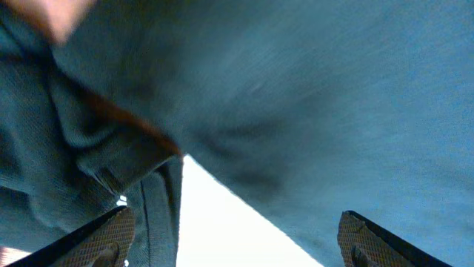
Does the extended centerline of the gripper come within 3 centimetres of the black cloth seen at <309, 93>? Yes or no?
No.
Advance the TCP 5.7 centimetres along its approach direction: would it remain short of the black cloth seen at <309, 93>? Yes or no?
No.
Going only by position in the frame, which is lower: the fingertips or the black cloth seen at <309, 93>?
The fingertips.
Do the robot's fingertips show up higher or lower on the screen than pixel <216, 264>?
Higher.
